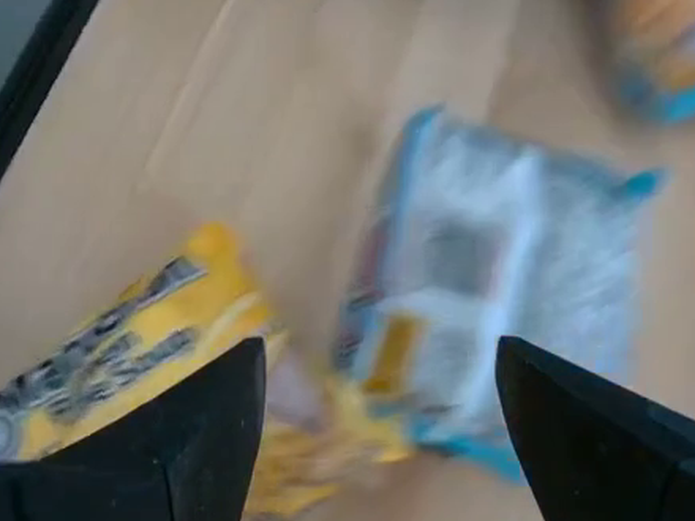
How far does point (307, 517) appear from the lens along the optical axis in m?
0.196

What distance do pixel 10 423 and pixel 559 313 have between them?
19.4 cm

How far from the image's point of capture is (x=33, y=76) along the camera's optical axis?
0.237 m

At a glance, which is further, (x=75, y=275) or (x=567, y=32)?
(x=567, y=32)

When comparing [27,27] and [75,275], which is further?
[27,27]

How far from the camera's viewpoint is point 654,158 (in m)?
0.251

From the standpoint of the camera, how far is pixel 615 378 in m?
0.197

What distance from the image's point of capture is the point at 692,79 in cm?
23.4

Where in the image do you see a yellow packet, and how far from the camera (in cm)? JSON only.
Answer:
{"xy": [108, 374], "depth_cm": 16.3}

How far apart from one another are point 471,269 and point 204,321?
96 mm

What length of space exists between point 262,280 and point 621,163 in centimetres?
17.9

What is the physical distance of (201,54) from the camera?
24.7 centimetres

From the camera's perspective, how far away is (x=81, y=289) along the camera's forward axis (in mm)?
212

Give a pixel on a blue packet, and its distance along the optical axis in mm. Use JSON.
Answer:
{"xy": [493, 281], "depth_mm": 187}

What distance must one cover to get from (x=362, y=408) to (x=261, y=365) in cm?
9.2

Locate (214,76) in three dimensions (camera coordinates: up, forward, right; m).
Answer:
(0.088, 0.244, -0.064)

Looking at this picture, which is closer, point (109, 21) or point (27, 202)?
point (27, 202)

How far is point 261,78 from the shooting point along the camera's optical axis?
0.246 m

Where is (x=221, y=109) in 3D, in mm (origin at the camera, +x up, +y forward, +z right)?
(71, 240, -59)
